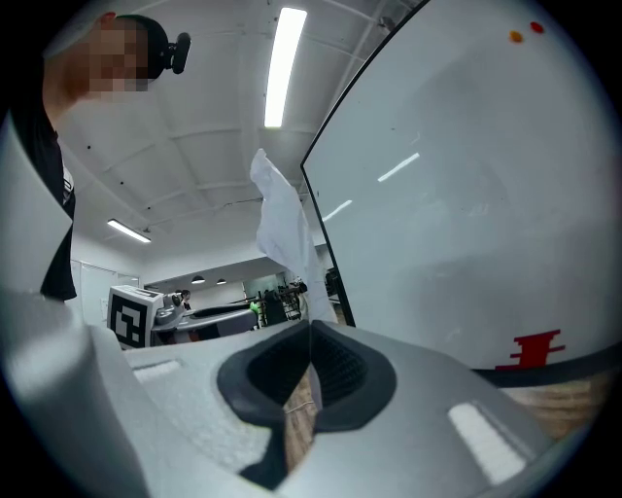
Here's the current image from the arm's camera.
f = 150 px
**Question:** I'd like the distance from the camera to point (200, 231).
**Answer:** About 3.721 meters

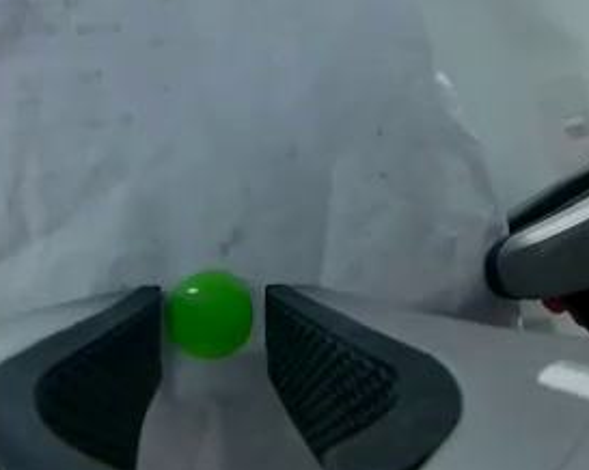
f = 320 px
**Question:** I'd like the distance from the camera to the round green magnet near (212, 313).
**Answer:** About 0.115 meters

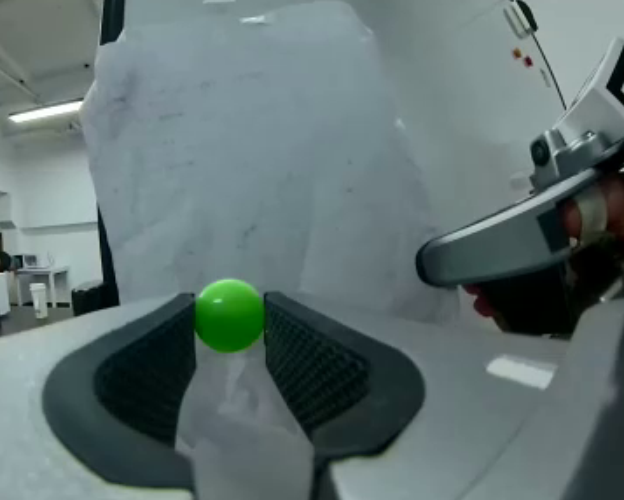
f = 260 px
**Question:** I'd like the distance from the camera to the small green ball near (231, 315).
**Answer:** About 0.120 meters

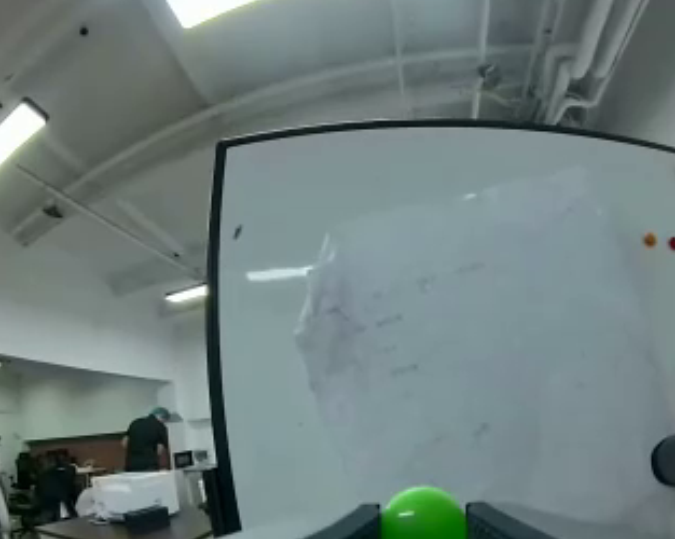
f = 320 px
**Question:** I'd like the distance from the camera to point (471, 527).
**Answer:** About 0.080 meters

